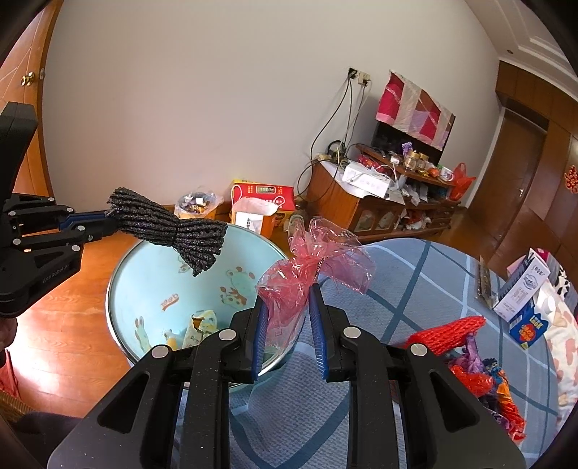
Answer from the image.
the blue plaid cloth at (415, 289) ↔ point (145, 156) distance: 132.3 cm
real distance point (230, 271) to the basin at (145, 274): 13.9 cm
estimated depth of point (230, 271): 35.1 cm
the crumpled pink cellophane wrapper at (311, 267) depth: 14.6 cm
